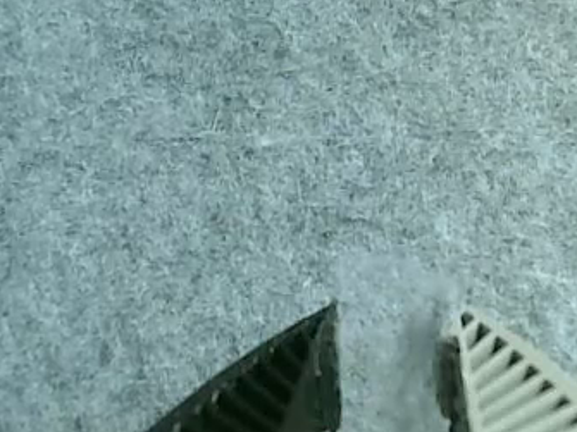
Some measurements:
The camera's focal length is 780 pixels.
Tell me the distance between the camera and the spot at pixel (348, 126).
0.190 metres
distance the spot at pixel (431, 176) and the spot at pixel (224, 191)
0.050 metres
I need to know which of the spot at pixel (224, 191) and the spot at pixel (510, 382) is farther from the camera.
the spot at pixel (224, 191)
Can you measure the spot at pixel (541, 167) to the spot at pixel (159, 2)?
0.104 metres
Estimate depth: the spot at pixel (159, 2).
0.203 metres
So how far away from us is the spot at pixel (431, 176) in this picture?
0.184 metres
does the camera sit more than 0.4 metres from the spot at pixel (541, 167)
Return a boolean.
false
